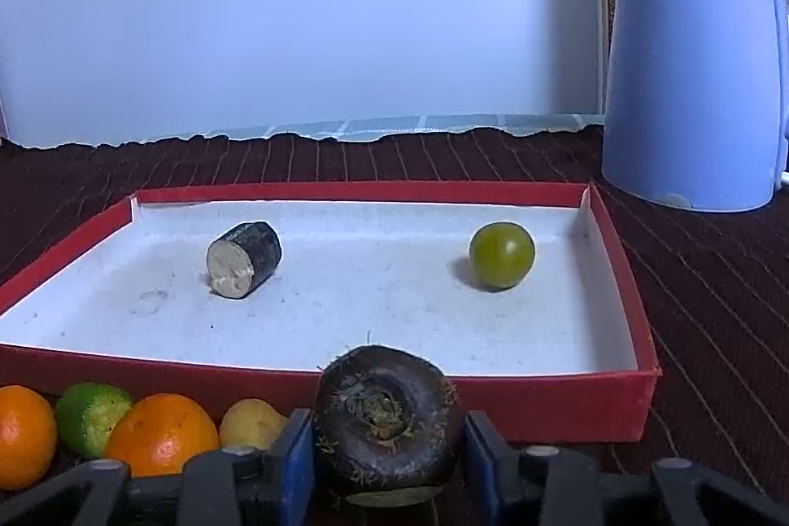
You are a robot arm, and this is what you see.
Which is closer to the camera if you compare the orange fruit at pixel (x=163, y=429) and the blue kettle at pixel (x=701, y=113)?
the orange fruit
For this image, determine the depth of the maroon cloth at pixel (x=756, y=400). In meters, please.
0.216 meters
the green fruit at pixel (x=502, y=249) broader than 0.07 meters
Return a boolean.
false
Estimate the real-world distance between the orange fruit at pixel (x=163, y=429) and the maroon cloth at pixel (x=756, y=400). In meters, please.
0.232 meters
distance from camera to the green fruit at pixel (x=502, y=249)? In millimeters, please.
300 millimeters
